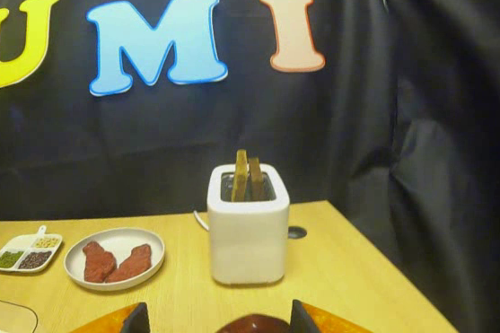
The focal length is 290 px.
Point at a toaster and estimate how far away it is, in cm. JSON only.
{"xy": [248, 231], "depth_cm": 39.4}
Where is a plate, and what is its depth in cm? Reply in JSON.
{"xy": [115, 258], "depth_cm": 51.4}
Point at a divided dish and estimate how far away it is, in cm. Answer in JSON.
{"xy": [28, 254], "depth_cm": 51.8}
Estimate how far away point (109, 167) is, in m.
0.739
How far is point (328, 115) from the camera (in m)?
0.753
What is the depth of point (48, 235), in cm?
60.3
